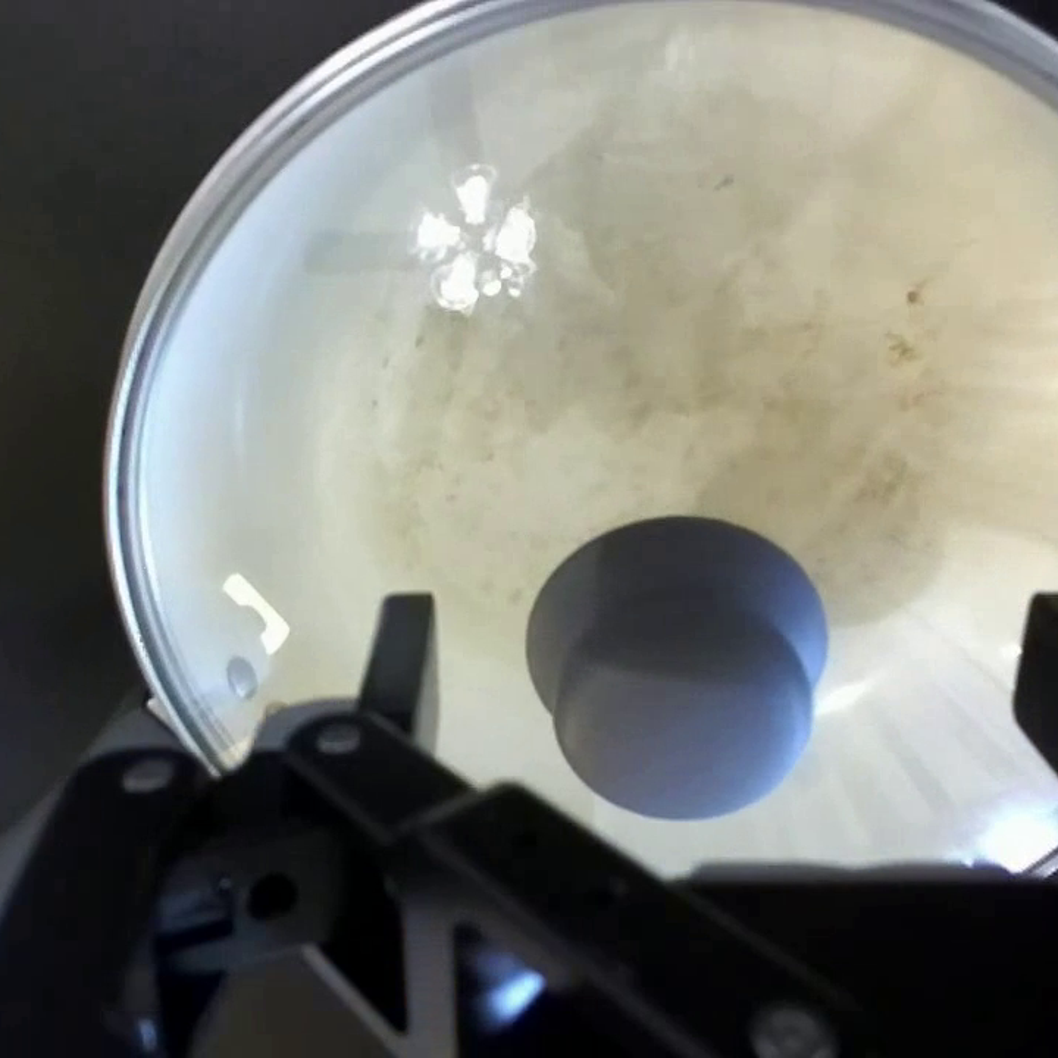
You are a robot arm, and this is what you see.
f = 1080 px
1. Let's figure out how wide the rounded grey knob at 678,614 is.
5.9cm
